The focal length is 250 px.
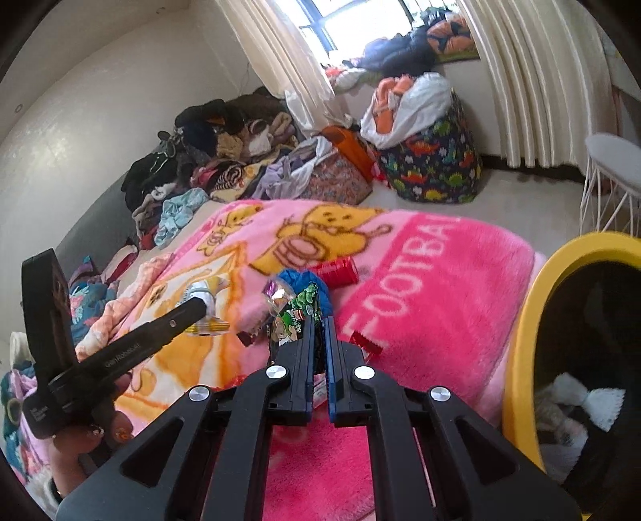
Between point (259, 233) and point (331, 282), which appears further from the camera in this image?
point (259, 233)

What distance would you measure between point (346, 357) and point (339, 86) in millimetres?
1738

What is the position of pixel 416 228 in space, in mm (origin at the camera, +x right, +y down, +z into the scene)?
(120, -43, 287)

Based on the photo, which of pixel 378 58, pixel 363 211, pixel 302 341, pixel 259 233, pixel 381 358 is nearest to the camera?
pixel 302 341

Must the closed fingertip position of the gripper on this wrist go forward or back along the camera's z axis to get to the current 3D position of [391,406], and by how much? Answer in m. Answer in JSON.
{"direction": "back", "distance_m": 0.068}

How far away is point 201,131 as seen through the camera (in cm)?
133.8

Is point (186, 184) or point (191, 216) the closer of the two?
point (191, 216)

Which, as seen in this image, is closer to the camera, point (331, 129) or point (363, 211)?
point (363, 211)

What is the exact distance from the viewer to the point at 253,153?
1.522 meters

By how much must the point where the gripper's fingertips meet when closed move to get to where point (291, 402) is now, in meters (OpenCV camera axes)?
(-0.010, 0.007, -0.062)

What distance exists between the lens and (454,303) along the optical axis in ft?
0.639

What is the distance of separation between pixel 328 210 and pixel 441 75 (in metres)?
0.982

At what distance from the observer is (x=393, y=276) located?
10.04 inches

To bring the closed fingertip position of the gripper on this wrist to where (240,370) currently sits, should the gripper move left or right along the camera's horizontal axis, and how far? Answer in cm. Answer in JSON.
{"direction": "left", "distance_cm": 8.8}

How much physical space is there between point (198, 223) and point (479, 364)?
1091 millimetres

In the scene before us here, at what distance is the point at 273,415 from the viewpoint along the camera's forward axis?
2.56 inches

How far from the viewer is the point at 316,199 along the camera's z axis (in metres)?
1.298

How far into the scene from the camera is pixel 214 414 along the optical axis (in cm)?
6.1

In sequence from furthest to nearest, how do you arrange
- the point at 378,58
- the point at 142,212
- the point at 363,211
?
the point at 142,212 > the point at 378,58 > the point at 363,211

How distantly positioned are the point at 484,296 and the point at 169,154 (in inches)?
73.40

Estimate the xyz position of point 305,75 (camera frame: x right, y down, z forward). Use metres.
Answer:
(-0.092, -1.211, 1.253)

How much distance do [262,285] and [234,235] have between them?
24.6cm

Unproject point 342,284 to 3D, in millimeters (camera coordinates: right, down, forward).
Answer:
(26, 24, 274)

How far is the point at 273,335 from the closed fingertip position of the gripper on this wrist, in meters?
0.037

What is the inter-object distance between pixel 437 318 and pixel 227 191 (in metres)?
1.554

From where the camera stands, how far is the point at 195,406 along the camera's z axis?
0.189ft

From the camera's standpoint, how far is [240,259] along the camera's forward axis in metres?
0.446
